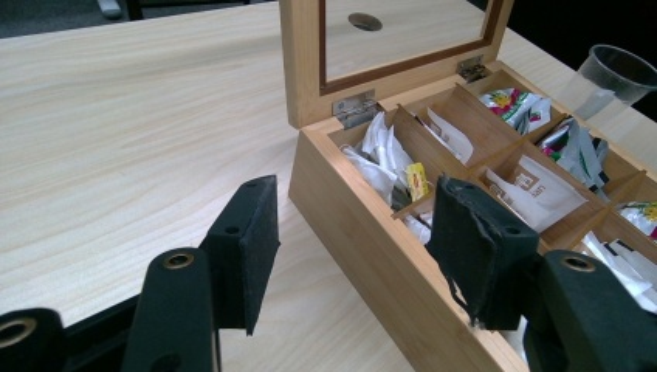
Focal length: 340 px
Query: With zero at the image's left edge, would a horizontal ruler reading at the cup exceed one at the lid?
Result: yes
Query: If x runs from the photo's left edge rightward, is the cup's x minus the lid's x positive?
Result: yes
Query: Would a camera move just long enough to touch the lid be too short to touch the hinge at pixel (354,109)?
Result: no
